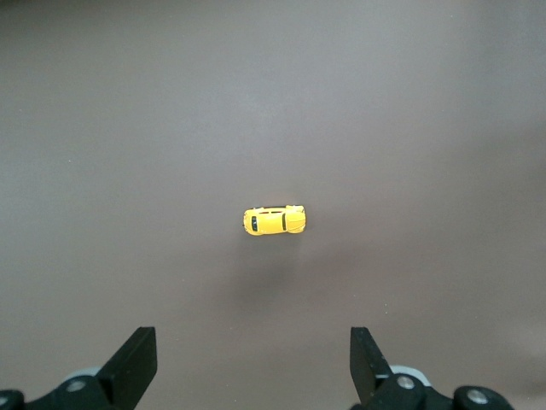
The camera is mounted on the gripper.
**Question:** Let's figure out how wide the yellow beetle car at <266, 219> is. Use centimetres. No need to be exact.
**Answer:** 4 cm

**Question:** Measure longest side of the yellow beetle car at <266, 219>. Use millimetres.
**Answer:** 106 mm

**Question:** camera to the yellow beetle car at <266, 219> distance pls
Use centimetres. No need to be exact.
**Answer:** 55 cm

